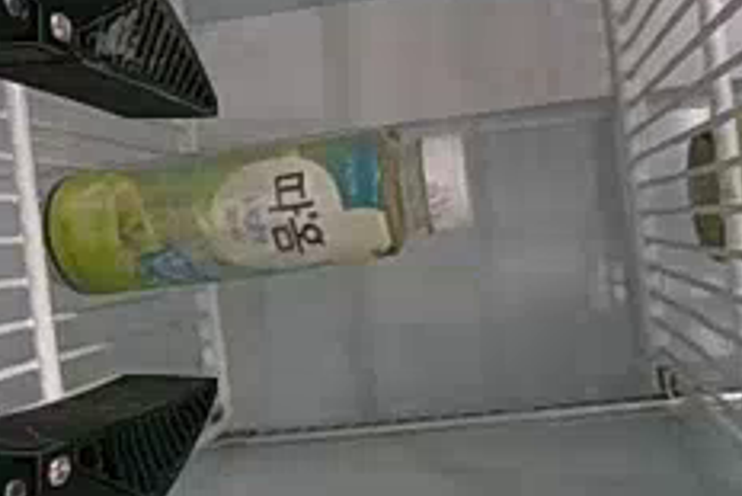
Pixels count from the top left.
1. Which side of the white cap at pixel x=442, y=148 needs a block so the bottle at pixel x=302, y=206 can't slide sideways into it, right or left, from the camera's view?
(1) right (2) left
2
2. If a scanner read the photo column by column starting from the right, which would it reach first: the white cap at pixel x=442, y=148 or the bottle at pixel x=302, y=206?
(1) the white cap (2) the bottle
1
